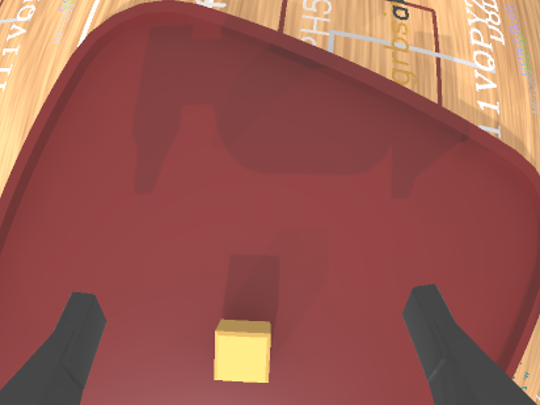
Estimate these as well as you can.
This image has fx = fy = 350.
(1) how far away is the tray near 250,222 from the camera in this shot
(a) 15 centimetres
(b) 24 centimetres
Solution: (a)
(2) Is the block near 243,350 nearer than 21 centimetres to the camera or not?
(a) No
(b) Yes
Solution: (b)
(3) What distance is pixel 0,341 from the camera at?
(a) 22 centimetres
(b) 14 centimetres
(c) 33 centimetres
Solution: (b)
(4) Depth of pixel 313,192 from the viewer?
(a) 15 centimetres
(b) 22 centimetres
Solution: (a)
(5) Estimate the camera's range to pixel 473,58.
(a) 31 centimetres
(b) 9 centimetres
(c) 59 centimetres
(d) 17 centimetres
Solution: (d)
(6) how far is it the tray near 250,222 to the block near 243,350
(a) 6 centimetres
(b) 3 centimetres
Solution: (a)
(7) What distance separates pixel 526,252 from the camera?
(a) 2 centimetres
(b) 7 centimetres
(c) 15 centimetres
(d) 4 centimetres
Solution: (c)
